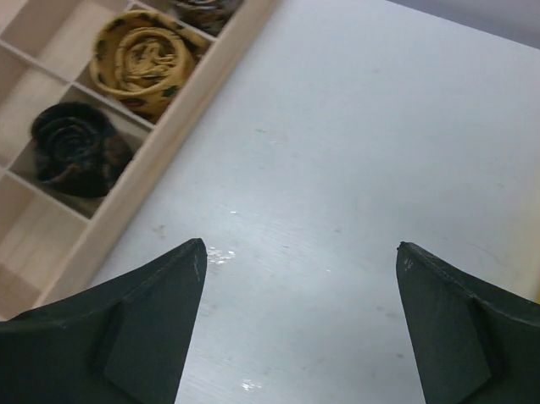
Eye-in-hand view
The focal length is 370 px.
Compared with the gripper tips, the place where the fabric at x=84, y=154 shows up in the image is higher.
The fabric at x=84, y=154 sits 281 mm from the gripper's fingertips.
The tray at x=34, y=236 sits 375 mm from the gripper's fingertips.
